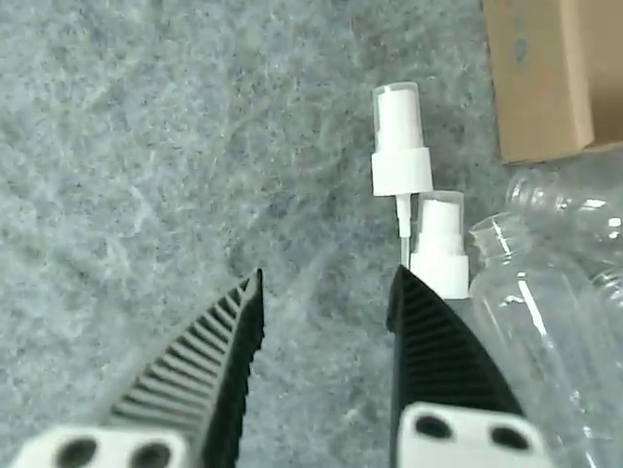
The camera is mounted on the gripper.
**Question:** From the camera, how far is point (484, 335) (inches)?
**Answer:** Roughly 7.1 inches from the viewpoint.

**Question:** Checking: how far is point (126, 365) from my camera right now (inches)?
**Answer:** Its depth is about 7.1 inches.

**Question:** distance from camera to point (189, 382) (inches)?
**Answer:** Roughly 3.5 inches.

